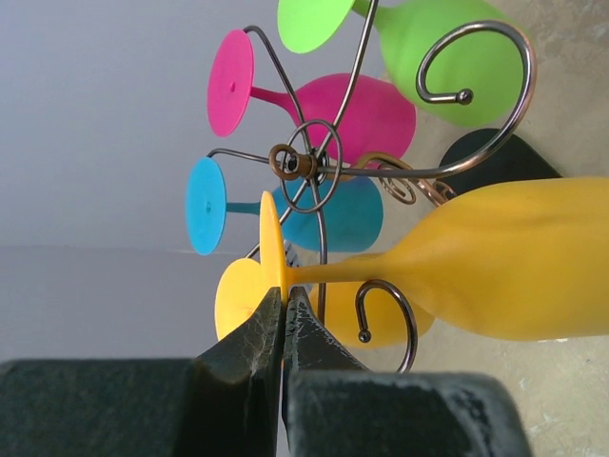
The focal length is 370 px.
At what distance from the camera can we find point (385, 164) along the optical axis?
29.4 centimetres

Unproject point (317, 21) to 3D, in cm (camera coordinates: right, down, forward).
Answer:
(0.4, -11.3, 19.8)

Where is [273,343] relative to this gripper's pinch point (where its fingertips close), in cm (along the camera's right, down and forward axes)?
(0.0, 0.1, -6.1)

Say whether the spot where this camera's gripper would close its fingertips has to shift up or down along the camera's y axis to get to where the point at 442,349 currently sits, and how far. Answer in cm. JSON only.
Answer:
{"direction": "down", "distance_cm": 13.3}

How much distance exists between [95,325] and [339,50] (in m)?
0.532

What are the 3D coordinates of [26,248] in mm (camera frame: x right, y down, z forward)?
(-423, 24, 547)

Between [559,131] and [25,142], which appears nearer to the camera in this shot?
[559,131]

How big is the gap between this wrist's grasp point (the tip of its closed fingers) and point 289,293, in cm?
1.6

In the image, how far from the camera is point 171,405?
31 millimetres

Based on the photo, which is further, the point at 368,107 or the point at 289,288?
the point at 368,107

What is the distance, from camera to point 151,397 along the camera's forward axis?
0.102ft

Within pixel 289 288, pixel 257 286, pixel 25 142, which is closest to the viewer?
pixel 289 288

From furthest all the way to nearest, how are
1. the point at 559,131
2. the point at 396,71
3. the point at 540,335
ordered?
the point at 559,131, the point at 396,71, the point at 540,335

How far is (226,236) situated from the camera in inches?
28.89

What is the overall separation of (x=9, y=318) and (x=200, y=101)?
37.6cm

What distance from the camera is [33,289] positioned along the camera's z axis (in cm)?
50.8

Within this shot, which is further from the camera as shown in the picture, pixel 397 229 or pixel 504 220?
pixel 397 229

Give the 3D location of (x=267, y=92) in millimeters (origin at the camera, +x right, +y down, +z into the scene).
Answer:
(-32, -108, 287)

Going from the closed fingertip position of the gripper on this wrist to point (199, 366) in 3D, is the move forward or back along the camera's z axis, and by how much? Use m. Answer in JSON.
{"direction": "back", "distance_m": 0.111}

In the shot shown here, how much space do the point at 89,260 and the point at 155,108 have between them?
0.889 ft

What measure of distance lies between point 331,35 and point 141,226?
0.532 m

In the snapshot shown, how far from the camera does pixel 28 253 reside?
542mm

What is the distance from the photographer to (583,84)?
385 mm

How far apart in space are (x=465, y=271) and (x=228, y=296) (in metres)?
0.154

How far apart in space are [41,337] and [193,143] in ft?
1.085

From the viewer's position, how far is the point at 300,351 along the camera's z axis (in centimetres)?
8.1

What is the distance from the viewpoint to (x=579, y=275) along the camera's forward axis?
0.147m
